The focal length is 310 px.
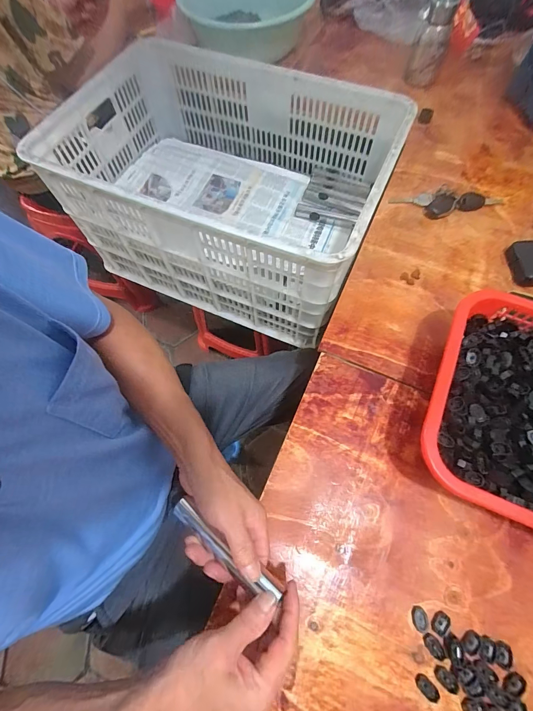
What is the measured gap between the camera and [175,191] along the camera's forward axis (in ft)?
2.33

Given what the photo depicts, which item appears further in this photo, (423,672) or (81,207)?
(81,207)

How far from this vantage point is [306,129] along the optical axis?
0.68 metres

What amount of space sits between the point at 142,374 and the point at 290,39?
79.5 centimetres

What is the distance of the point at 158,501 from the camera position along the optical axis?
387mm

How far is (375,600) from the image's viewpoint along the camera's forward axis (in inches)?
13.67

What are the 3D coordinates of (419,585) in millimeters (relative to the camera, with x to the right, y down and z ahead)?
(172, 260, 353)

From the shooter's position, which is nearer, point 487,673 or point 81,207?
point 487,673

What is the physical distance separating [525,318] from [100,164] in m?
0.80

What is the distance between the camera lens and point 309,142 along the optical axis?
69.8cm

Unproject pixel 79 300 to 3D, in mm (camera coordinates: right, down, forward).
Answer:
(-190, -56, 318)

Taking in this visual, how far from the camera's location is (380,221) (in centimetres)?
53.6

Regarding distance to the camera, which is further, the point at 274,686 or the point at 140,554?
the point at 140,554

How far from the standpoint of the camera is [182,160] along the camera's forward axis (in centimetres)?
73.5

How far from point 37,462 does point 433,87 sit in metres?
0.93

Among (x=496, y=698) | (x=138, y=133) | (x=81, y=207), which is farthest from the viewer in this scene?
(x=138, y=133)

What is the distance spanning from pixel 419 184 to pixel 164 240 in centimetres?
47.2

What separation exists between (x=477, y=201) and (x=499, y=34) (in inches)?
16.69

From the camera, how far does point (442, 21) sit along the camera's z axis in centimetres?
61.1

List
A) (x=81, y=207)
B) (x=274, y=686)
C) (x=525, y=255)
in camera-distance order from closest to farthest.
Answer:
1. (x=274, y=686)
2. (x=525, y=255)
3. (x=81, y=207)

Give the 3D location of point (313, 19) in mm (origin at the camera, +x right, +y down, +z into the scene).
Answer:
(106, -757, 704)

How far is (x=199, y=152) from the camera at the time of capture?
0.75 meters

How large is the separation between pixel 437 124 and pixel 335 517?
73.7 centimetres
